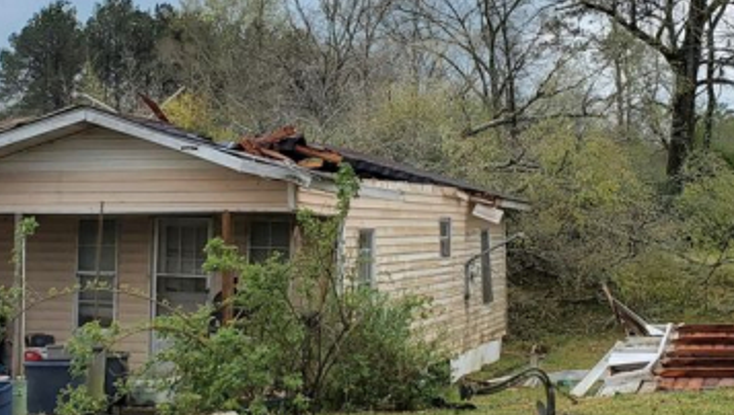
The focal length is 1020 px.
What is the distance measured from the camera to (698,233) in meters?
20.1

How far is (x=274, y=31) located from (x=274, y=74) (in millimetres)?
3310

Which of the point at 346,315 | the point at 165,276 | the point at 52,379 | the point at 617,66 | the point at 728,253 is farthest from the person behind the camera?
the point at 617,66

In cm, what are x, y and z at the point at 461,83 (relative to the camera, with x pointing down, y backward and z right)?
(-402, -3275, 305)

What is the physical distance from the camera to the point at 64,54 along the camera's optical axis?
42379mm

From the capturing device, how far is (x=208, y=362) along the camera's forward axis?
7.19m

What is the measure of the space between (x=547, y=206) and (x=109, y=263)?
986 cm

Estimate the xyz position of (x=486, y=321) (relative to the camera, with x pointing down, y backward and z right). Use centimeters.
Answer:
(202, -1825, 212)

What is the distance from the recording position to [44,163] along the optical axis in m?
12.2

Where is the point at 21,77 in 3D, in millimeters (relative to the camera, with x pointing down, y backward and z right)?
(-5584, -43185, -14762)

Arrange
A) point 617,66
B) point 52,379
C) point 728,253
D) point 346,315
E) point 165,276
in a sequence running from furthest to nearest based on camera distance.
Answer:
point 617,66 > point 728,253 > point 165,276 > point 52,379 > point 346,315

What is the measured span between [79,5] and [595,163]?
99.5ft

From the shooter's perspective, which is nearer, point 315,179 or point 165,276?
point 315,179

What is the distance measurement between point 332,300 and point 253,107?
84.8 feet

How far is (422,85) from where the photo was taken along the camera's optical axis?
3070 cm

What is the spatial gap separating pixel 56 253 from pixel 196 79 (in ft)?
81.5

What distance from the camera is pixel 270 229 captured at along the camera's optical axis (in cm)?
1304

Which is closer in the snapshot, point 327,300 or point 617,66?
point 327,300

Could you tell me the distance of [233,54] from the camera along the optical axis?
122 ft

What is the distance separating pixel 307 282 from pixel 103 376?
11.4 feet

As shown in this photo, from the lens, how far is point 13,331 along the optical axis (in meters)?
13.1

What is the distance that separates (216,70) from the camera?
3742 cm

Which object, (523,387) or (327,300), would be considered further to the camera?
(523,387)
